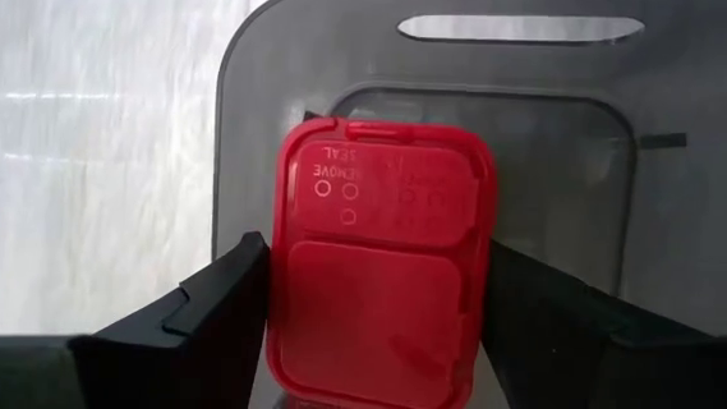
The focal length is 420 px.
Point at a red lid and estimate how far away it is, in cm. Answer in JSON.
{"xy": [387, 189], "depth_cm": 8.7}
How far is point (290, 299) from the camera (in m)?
0.09
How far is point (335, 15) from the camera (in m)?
0.17
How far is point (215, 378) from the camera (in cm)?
6.7
